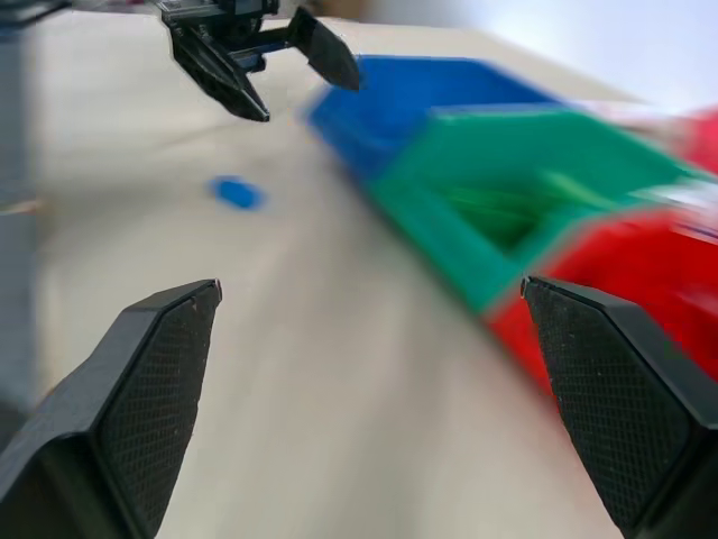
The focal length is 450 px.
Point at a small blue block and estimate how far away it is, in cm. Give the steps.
Position in the image: (230, 190)
Edges: (213, 180), (262, 202)
Size in the image = √((262 − 213)² + (202 − 180)²) = 54 px
Actual size ≈ 3.6 cm
Depth = focal length × actual size ÷ size in the image = 450 × 3.6 ÷ 54 = 30.0 cm
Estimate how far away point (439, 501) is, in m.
0.170
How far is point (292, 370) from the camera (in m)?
0.209
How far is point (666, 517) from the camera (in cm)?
6.0
